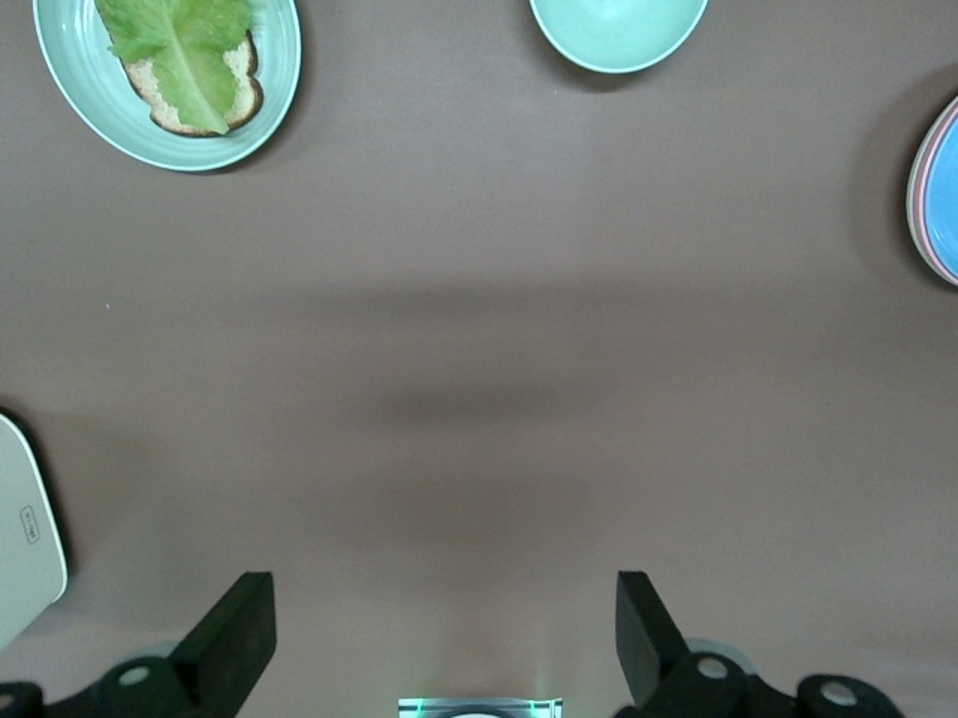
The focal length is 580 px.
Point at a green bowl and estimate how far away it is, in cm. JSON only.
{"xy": [606, 36], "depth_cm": 45.4}
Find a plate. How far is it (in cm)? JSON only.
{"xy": [87, 74], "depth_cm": 46.1}
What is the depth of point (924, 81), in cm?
48.2
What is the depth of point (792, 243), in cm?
52.1
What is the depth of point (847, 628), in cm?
65.2
